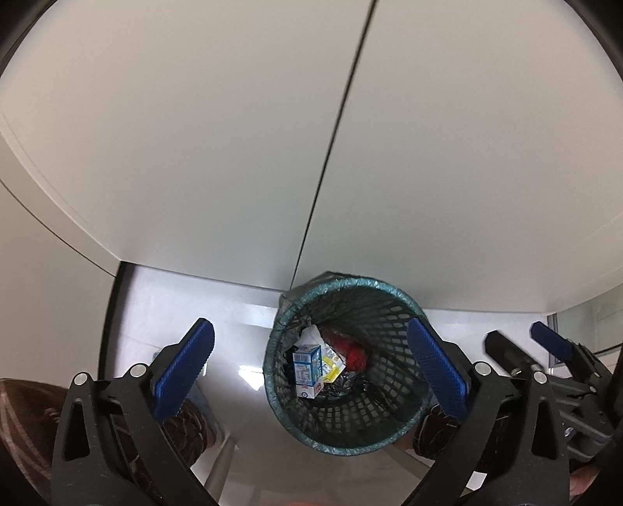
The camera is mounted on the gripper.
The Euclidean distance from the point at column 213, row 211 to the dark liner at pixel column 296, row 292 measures 6 inches.
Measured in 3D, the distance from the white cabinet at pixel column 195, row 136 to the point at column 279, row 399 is 12 inches.
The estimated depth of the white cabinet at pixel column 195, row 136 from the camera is 6 inches.
